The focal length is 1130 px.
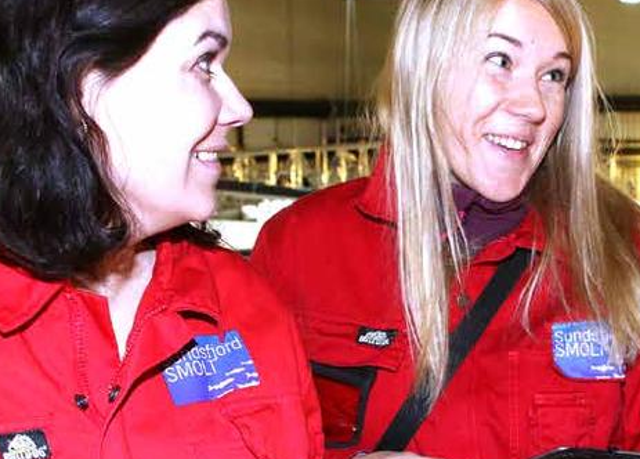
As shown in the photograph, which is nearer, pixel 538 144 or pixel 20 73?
pixel 20 73

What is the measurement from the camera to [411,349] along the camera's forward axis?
196cm

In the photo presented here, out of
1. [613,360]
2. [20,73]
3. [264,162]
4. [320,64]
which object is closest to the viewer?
[20,73]

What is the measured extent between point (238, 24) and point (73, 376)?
1737 centimetres

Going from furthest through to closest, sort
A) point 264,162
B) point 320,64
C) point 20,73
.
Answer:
point 320,64, point 264,162, point 20,73

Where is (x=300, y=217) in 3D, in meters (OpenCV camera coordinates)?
(-0.04, -0.02, 2.13)

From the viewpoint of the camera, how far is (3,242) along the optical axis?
130 centimetres

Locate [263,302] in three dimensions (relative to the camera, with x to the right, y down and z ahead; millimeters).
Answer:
(-77, 101, 1565)

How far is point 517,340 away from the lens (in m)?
1.94

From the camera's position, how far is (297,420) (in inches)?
57.4

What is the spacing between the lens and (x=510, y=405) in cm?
190

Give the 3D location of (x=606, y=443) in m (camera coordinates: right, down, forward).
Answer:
(0.50, 0.37, 1.92)

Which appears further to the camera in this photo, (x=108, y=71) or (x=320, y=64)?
(x=320, y=64)

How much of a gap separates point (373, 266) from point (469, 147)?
0.28 meters

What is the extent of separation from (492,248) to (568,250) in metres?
0.14

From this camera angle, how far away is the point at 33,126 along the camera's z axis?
1282 millimetres

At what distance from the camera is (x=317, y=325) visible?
6.70 feet

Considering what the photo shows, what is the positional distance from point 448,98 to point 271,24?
17.9 metres

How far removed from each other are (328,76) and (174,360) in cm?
2018

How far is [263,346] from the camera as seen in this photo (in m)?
1.51

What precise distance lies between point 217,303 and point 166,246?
0.10 m

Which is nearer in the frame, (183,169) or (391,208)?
(183,169)

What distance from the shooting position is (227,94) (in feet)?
4.80
